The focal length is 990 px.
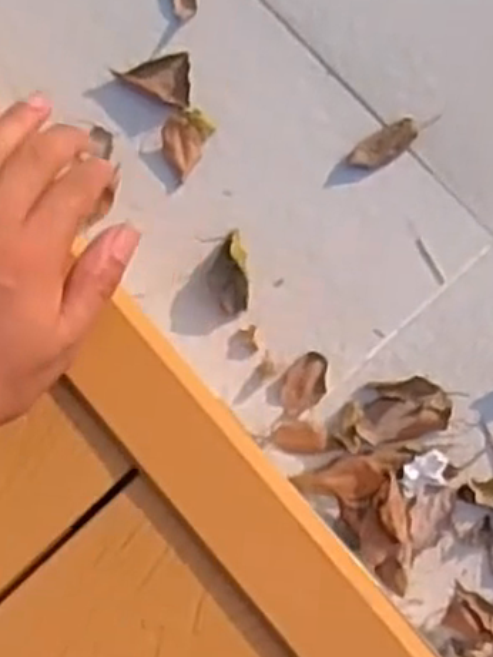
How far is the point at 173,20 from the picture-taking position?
555 mm

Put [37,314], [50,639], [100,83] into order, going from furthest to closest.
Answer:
[100,83] → [50,639] → [37,314]

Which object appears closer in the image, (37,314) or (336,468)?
(37,314)

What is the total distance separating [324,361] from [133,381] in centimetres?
10.5

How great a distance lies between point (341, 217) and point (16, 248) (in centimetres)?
18.0

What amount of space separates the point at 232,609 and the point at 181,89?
27.9 cm

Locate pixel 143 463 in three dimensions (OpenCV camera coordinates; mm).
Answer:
(-52, 68, 493)

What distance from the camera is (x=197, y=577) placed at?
0.489 m

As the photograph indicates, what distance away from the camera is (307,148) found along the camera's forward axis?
0.541 m

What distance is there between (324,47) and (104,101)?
12.3 centimetres

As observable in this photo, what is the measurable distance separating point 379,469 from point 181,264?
0.156 m

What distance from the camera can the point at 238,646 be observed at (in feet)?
1.581

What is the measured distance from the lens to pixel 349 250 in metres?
0.534

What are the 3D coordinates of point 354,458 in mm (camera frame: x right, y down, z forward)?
(56, 68, 518)

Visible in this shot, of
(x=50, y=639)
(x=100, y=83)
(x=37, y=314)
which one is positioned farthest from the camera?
(x=100, y=83)

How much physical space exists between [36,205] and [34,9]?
0.552 feet

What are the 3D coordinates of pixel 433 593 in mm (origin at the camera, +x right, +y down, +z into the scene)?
(97, 138, 513)

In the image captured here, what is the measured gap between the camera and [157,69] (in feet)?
1.813

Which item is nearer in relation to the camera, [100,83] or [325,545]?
[325,545]

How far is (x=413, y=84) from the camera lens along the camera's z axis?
53.2cm

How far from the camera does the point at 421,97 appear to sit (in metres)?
0.530

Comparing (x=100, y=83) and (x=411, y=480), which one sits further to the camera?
(x=100, y=83)

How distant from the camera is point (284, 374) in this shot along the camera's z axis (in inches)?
20.97
